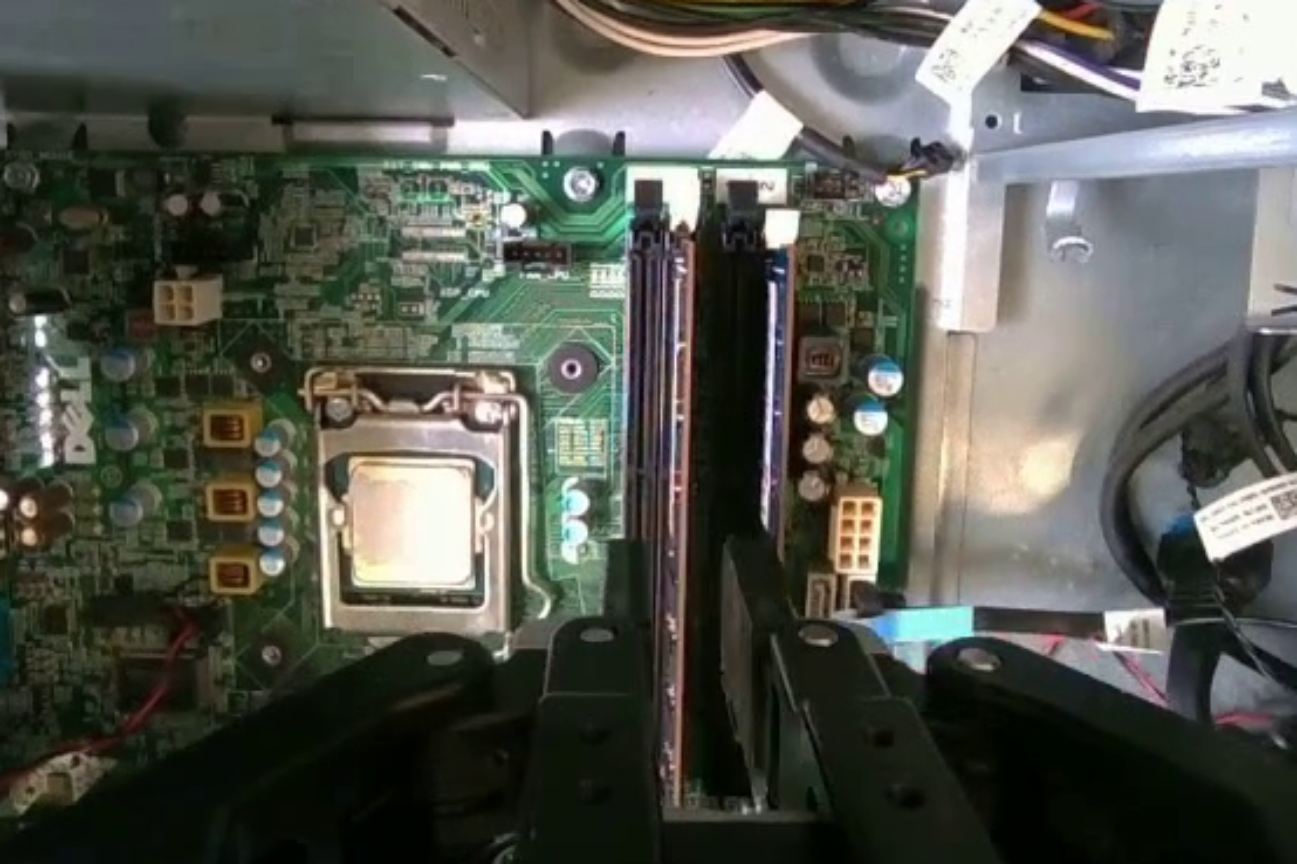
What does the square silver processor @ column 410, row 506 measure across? 3.1 centimetres
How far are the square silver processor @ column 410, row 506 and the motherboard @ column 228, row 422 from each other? 4.7 centimetres
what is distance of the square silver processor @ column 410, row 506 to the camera 22.1 centimetres
